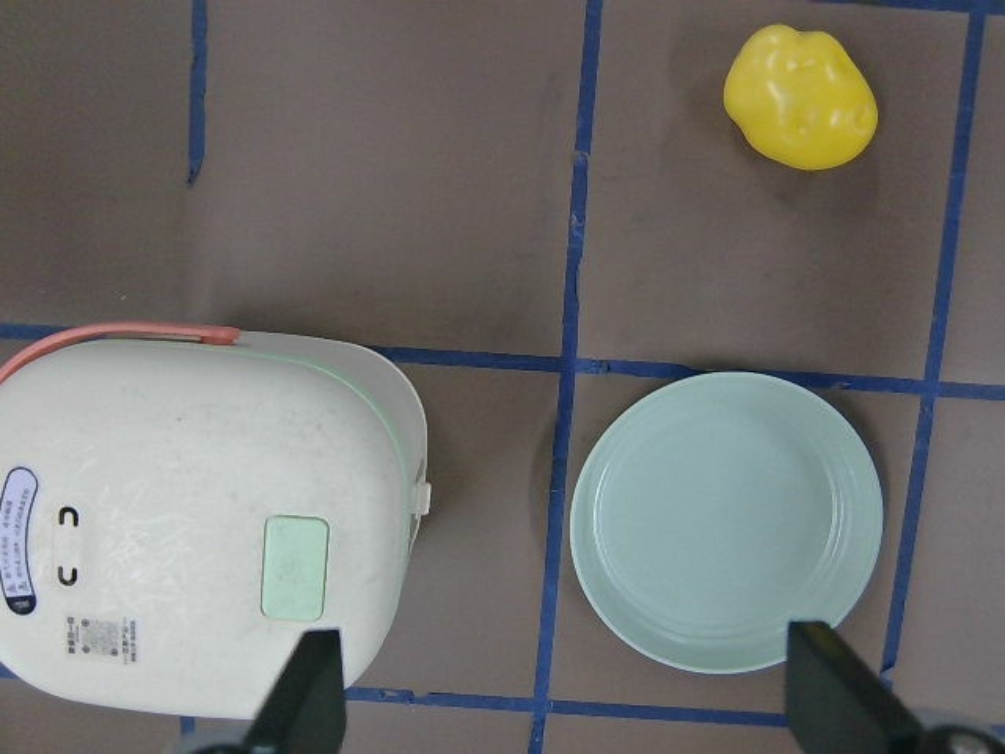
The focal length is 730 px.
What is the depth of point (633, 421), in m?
0.469
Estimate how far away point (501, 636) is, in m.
0.506
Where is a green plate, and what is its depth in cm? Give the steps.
Location: (727, 501)
Edges: (594, 607), (856, 435)
Size in pixels = √((856 - 594)² + (607 - 435)²) = 313 px
Physical size ≈ 20.3 cm
Distance from the camera = focal length × physical size / size in pixels = 730 × 20.3 / 313 = 47.3 cm
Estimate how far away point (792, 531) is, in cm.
48.9
